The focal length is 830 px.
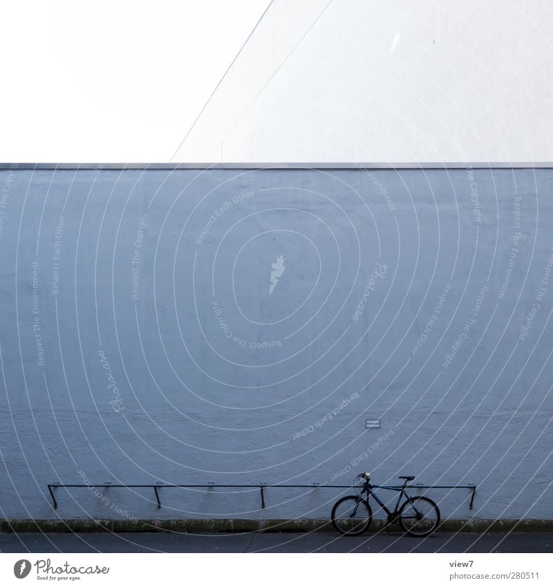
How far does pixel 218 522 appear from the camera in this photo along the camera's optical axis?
10.8 m

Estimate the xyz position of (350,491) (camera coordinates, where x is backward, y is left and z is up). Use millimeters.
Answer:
(-10844, -974, -2591)

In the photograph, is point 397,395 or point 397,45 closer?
point 397,395

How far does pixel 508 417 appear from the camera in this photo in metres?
10.9

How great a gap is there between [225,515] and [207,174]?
459 cm

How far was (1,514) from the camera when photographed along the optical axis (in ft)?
36.0

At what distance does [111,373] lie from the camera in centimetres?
1109

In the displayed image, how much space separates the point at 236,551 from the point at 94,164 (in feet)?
17.9

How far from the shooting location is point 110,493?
10.9 m

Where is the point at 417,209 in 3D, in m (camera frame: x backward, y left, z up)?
(-11.18, -1.90, 1.14)

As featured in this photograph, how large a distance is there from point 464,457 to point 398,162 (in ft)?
13.1

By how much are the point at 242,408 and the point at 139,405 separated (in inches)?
54.2

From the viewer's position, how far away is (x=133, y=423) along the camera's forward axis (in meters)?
11.0

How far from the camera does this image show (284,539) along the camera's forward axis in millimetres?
10289

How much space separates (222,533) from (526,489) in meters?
3.99

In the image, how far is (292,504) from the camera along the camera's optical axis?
35.6ft

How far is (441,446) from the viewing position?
10867 millimetres

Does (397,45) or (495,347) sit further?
(397,45)

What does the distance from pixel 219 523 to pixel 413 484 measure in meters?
2.58

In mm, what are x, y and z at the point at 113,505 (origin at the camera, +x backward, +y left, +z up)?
(-10906, 2146, -2788)

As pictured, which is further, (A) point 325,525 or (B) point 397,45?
(B) point 397,45
